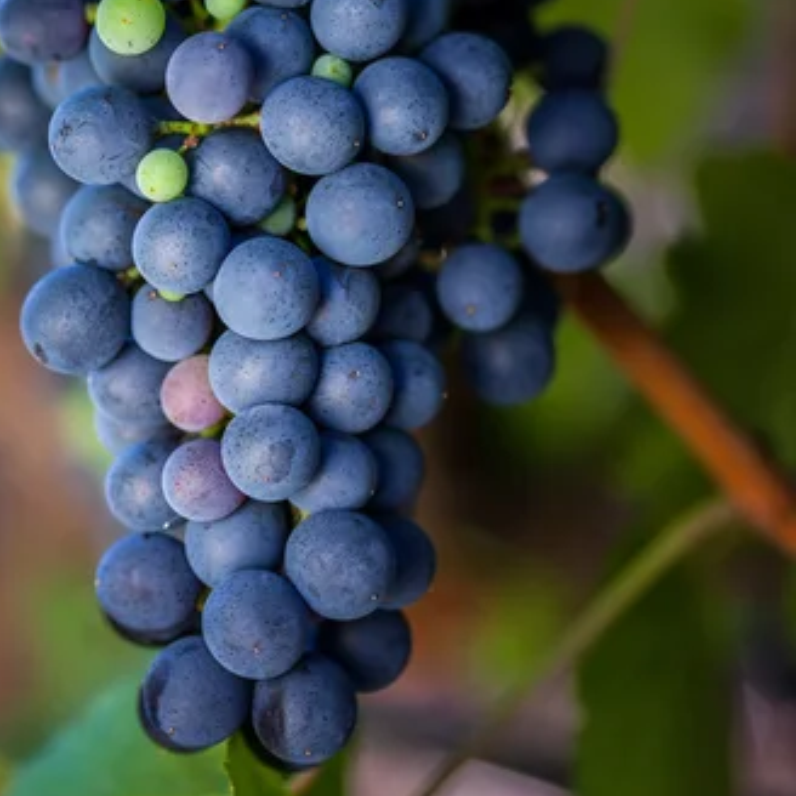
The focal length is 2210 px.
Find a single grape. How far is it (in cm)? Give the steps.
Pixel: (190, 700)
Edge pixels: (158, 654), (219, 743)
Size in pixels = √((219 - 158)² + (743 - 654)²) = 108 px
Real size ≈ 1.4 cm
Depth = focal length · real size / size in pixels = 2210 · 1.4 / 108 = 28.6 cm
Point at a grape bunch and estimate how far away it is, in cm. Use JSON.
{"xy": [287, 171], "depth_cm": 29.8}
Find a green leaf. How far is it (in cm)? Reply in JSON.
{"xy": [661, 721], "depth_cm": 42.4}
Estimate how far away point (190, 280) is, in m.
0.288
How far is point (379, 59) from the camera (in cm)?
30.0
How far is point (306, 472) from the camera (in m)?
0.286
